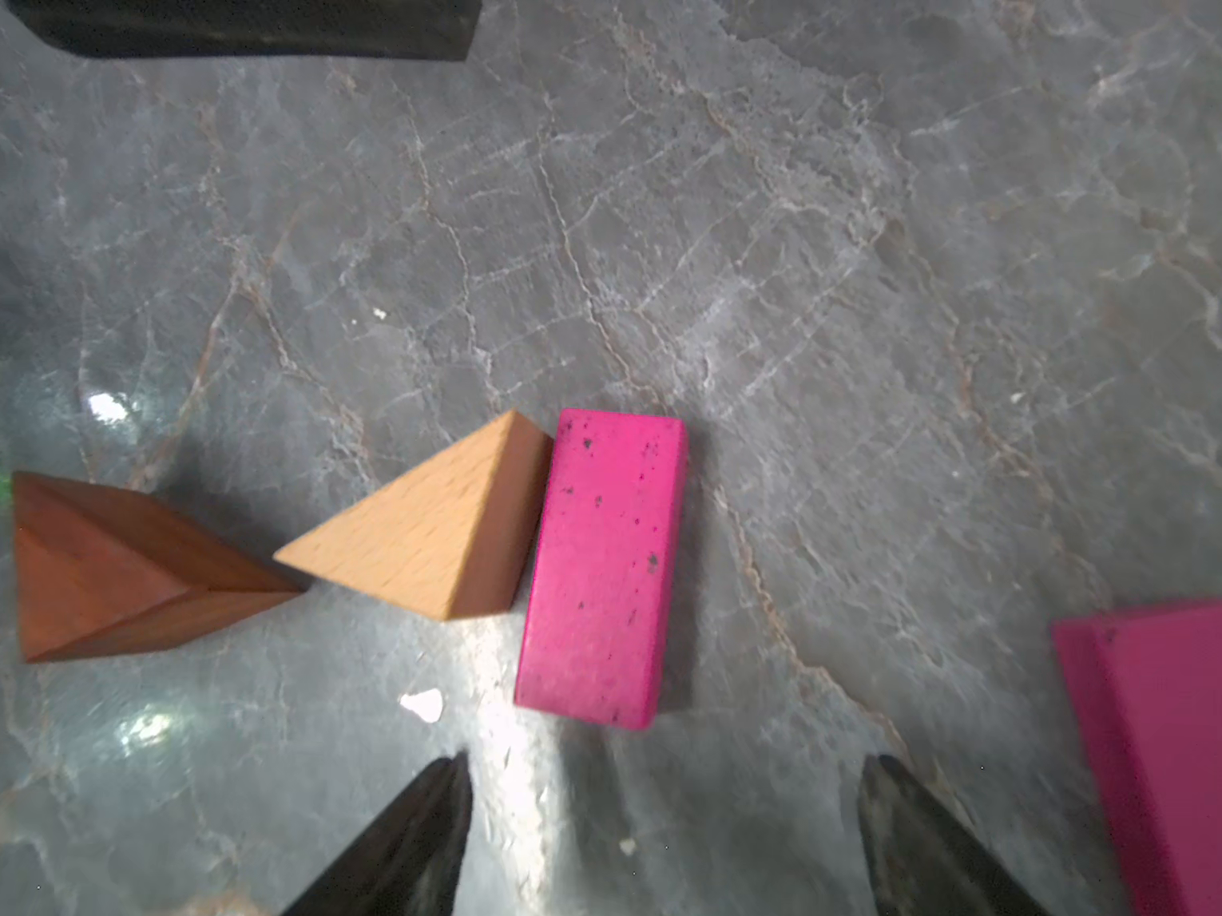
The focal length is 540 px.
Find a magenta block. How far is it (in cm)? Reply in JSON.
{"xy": [597, 616], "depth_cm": 11.1}
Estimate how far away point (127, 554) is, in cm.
11.3
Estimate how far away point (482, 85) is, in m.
0.159
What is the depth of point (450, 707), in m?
0.127
